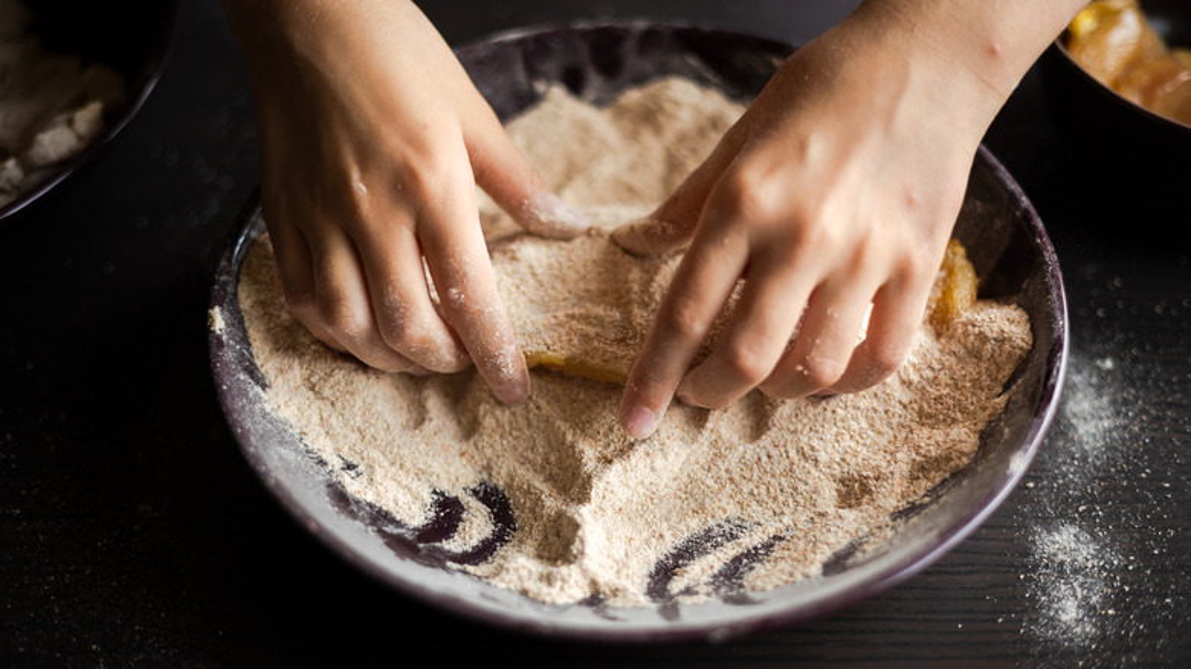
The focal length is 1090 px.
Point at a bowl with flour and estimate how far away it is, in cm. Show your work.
Pixel: (564, 445)
Endpoints: (222, 390), (1058, 390)
Apparent span = 1058 - 222 = 836 px
Real span ≈ 29.7 cm
Distance from the camera = focal length * real span / apparent span = 1090 * 29.7 / 836 = 38.7 cm
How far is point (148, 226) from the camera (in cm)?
50.2
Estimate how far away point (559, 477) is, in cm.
39.0
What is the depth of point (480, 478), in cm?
39.7
